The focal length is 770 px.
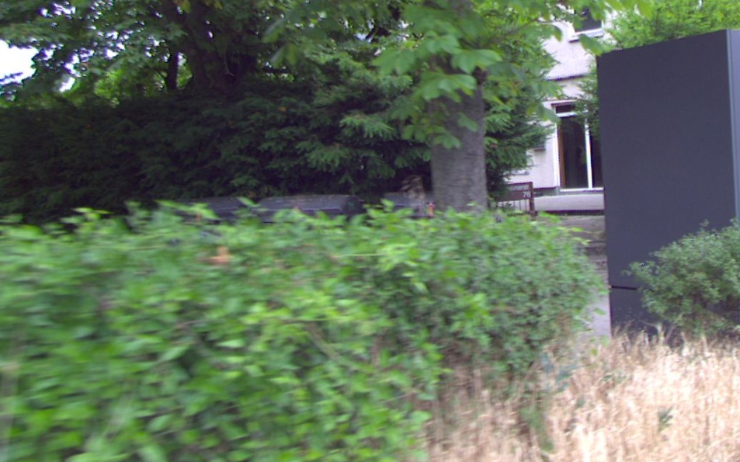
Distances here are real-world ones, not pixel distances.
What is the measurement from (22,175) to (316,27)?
9.56 m

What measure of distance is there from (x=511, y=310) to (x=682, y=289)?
16.7ft

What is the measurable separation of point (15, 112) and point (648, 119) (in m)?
10.6

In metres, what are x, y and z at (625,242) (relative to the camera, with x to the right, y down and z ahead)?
(2.16, 0.09, 6.43)

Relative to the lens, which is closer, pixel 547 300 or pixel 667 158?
pixel 667 158

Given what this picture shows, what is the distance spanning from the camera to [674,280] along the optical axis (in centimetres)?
431

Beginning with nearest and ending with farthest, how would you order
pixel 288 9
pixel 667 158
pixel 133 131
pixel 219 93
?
pixel 288 9
pixel 667 158
pixel 133 131
pixel 219 93

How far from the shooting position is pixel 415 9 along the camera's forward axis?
410 centimetres

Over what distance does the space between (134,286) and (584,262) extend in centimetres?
1065

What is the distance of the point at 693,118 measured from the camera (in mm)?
5791

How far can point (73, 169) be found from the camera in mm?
12262

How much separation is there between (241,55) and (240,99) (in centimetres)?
379

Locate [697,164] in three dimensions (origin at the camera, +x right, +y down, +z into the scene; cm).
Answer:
(253, -49, 581)

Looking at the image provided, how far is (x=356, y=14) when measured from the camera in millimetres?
5126

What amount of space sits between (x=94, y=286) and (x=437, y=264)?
646cm

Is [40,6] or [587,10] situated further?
[40,6]

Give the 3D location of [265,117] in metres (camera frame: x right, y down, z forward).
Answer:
(-1.43, -1.51, 10.63)

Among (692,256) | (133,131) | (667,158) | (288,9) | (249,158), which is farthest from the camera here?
(133,131)

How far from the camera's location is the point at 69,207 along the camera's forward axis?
12.8 m

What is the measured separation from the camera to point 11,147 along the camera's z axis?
12.8 metres

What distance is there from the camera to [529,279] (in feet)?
37.9

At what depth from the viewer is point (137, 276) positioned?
40.5 feet

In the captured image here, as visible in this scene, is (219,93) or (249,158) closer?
(249,158)
